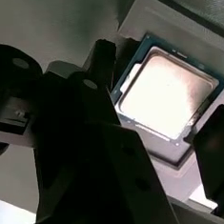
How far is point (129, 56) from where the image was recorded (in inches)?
5.85

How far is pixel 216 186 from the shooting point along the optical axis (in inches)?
5.09

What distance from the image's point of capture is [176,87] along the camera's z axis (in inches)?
5.72

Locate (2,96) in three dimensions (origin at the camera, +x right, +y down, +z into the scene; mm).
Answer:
(-29, -4, 101)

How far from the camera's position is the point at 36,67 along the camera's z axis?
111 millimetres

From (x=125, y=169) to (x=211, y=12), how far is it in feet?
0.281

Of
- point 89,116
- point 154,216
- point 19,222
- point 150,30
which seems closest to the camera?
point 154,216

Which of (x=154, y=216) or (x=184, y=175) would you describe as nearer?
(x=154, y=216)

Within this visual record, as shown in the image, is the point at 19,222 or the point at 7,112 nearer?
the point at 7,112

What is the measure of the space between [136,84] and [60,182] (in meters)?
0.062

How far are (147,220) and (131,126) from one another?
0.092 metres

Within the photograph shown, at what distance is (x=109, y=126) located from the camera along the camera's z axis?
94 mm

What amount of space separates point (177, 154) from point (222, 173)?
0.130 feet

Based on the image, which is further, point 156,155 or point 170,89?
point 156,155

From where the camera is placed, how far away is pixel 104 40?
0.464 feet

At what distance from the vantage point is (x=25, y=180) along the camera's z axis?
196mm

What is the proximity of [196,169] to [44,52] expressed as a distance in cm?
8.9

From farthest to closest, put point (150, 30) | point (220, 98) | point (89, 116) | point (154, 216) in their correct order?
point (220, 98)
point (150, 30)
point (89, 116)
point (154, 216)

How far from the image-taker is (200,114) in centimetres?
15.2

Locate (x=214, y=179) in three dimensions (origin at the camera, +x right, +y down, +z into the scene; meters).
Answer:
(0.037, 0.024, 0.133)

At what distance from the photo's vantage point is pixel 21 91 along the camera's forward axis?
10.5 cm

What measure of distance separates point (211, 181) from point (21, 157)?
3.79 inches

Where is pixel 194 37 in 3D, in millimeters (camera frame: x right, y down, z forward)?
(30, -27, 137)
